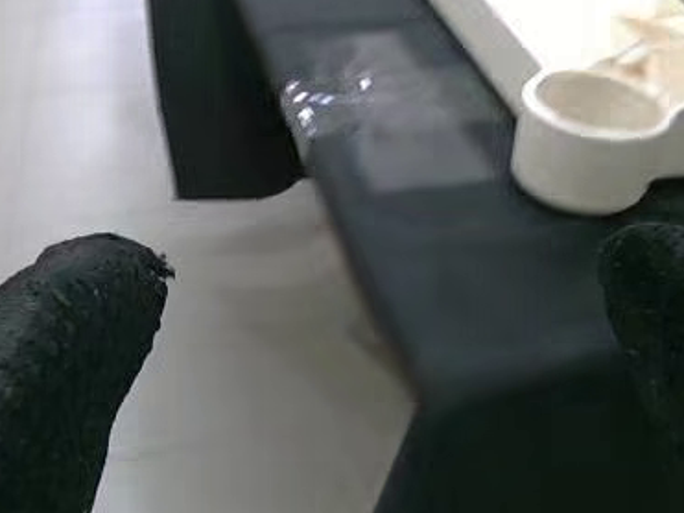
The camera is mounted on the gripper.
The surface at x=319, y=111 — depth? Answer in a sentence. The photo places the surface at x=319, y=111 at a depth of 35.1 centimetres.
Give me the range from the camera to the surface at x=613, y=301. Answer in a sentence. By my estimate, the surface at x=613, y=301 is 10.2 centimetres from the camera.
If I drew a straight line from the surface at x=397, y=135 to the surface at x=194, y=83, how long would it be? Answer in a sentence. The estimated distance from the surface at x=194, y=83 to the surface at x=397, y=135 is 75.0 centimetres.
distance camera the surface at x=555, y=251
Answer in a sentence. The surface at x=555, y=251 has a depth from the camera of 27.4 centimetres.
